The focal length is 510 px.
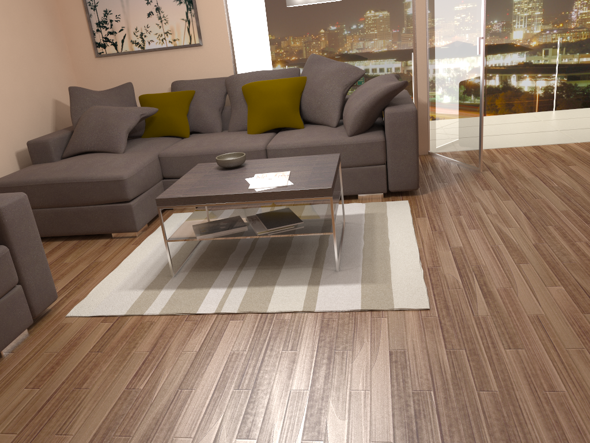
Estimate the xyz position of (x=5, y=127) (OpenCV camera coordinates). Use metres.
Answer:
(-2.72, -0.88, 4.79)

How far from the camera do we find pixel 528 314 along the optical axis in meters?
2.56

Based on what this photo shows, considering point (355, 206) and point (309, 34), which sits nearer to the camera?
point (355, 206)

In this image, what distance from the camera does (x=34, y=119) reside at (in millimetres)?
5197

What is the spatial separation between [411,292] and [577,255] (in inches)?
43.1

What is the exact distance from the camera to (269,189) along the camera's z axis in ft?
10.2

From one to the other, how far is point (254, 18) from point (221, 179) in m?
2.75

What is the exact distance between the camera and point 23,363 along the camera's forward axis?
104 inches

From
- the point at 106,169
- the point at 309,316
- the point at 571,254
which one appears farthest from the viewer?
the point at 106,169

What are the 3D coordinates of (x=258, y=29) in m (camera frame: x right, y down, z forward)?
(-0.39, -2.07, 5.51)

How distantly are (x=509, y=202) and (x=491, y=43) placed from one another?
5786 millimetres

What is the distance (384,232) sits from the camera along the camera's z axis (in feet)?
12.2

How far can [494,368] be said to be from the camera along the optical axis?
86.6 inches

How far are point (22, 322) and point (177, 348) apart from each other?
0.93 meters

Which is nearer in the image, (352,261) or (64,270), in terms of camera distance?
(352,261)

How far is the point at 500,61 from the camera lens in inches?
346

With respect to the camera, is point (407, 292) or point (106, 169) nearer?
point (407, 292)

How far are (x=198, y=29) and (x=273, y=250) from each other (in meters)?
3.10

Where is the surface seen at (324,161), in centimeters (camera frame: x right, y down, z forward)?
(21, -43, 363)

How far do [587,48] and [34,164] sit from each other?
8154 millimetres

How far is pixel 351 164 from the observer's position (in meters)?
4.36

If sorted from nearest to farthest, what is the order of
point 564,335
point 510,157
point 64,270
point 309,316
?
point 564,335, point 309,316, point 64,270, point 510,157

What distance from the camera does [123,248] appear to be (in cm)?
400
